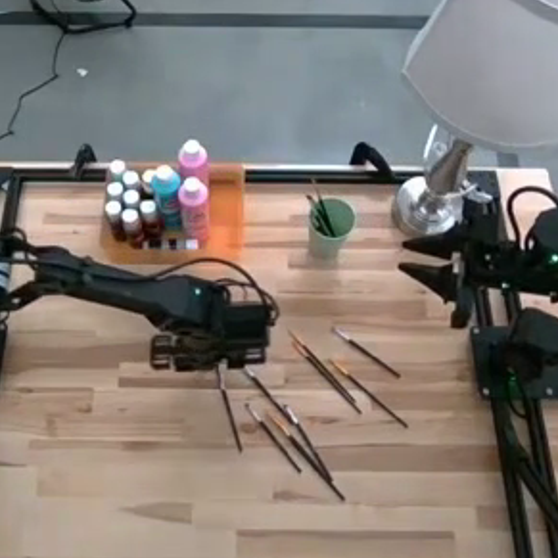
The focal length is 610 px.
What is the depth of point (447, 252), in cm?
85.7
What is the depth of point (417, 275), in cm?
83.2
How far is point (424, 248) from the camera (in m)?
0.858
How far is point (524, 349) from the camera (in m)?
0.913
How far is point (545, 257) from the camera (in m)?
0.732
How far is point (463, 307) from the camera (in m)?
0.756
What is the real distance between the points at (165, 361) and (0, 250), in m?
0.336
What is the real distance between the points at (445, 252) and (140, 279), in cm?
42.6
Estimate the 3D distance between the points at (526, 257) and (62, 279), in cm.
58.2
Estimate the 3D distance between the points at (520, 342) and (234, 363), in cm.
43.3
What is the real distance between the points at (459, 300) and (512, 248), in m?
0.115
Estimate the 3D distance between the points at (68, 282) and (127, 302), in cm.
7.9
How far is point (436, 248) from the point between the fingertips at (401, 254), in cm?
5.0
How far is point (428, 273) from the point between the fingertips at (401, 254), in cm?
5.2
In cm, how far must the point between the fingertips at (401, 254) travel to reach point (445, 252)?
6.4
